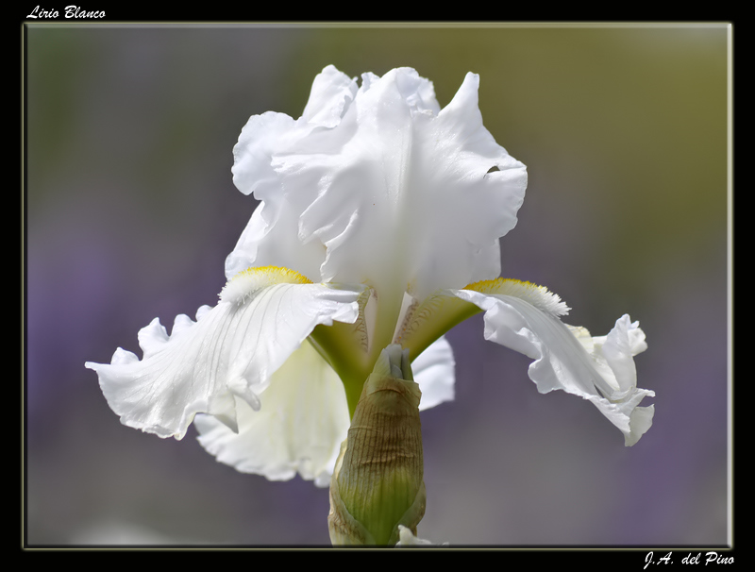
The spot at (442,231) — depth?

Around 24.2 centimetres.

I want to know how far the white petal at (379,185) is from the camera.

Around 23.9 centimetres.

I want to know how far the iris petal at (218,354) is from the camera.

Around 22.5 centimetres.

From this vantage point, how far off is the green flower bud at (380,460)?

Around 23.2 centimetres.

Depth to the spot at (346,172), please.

Around 23.6 centimetres.

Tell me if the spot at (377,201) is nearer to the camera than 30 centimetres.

Yes.

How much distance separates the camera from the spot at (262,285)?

Around 23.8 centimetres.

